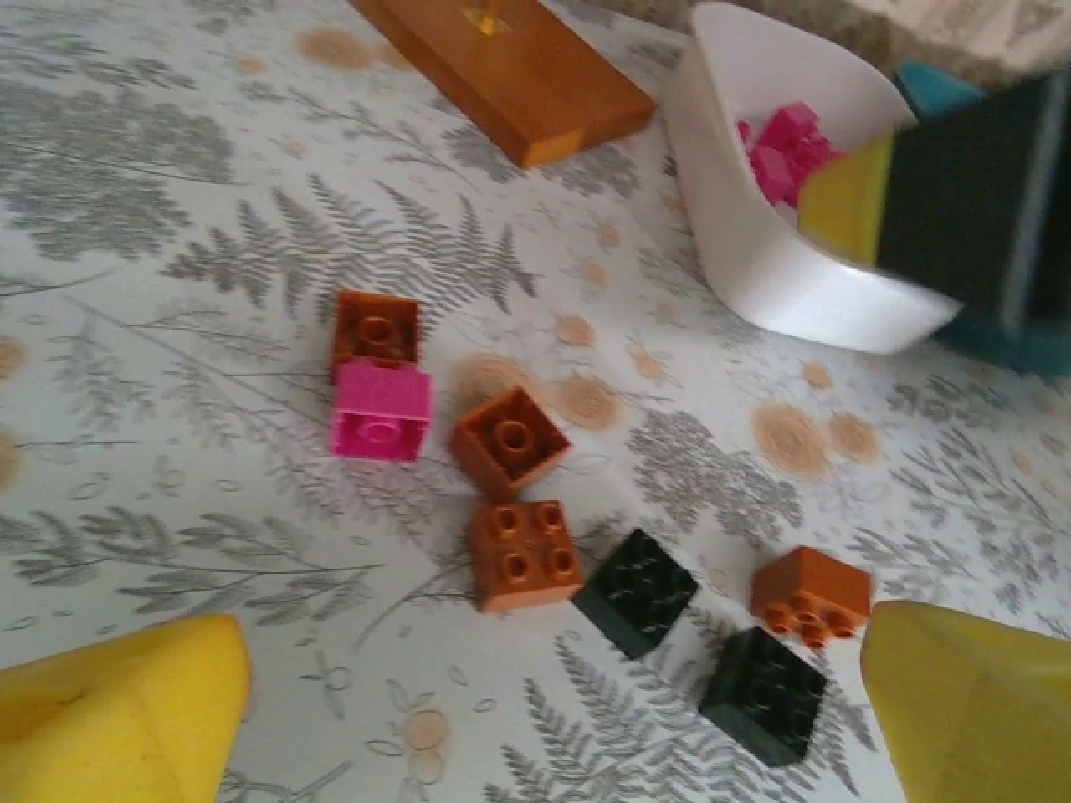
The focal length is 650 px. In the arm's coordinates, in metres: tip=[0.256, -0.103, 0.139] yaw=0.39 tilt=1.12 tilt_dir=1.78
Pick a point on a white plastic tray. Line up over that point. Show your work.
White plastic tray: at (753, 268)
Going straight down, the gripper lands at: (408, 764)
Gap right in the image ≈ 0.139 m
Gap up in the image ≈ 0.215 m
Image right, in the arm's axes = (cos(yaw), sin(yaw)) = (cos(0.39), sin(0.39)) = (0.925, 0.380)
Image up, in the arm's axes = (-sin(yaw), cos(yaw)) = (-0.380, 0.925)
Move = gap right × image right + gap up × image up = 0.139 × (0.925, 0.380) + 0.215 × (-0.380, 0.925) = (0.047, 0.252) m
Goal = tip + move = (0.256, -0.103) + (0.047, 0.252) = (0.303, 0.149) m
Length of the move = √(0.047² + 0.252²) = 0.256 m
Lined up before moving (within 0.02 m)? 0.256 ≥ 0.02, so no
